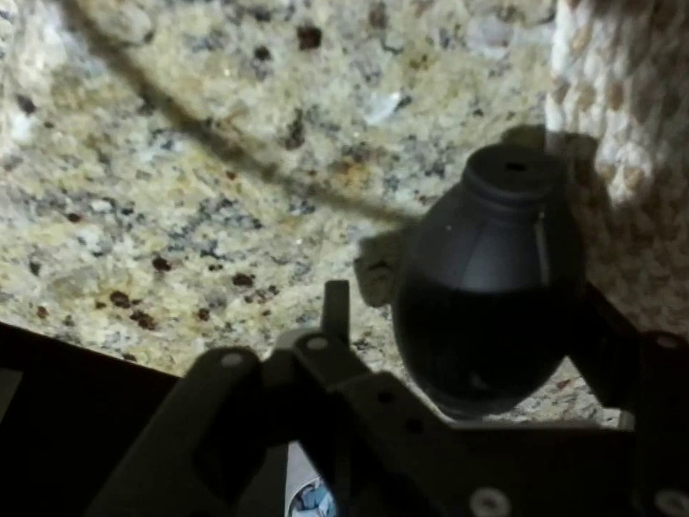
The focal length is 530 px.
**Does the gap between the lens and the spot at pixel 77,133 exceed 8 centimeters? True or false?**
True.

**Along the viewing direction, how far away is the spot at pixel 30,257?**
~15.9 centimeters.

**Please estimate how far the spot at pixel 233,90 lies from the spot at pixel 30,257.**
~8.1 centimeters.

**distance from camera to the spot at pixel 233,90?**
~13.5 centimeters.

